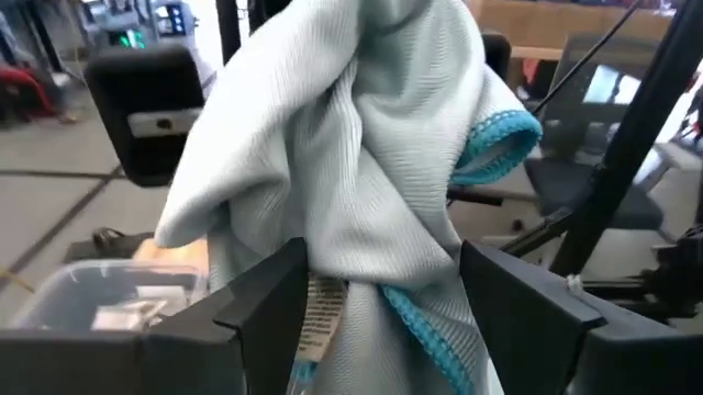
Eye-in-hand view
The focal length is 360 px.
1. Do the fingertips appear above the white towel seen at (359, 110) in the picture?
No
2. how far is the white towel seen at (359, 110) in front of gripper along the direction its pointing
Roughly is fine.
Approx. 0.01 m
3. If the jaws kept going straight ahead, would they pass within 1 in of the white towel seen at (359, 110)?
No
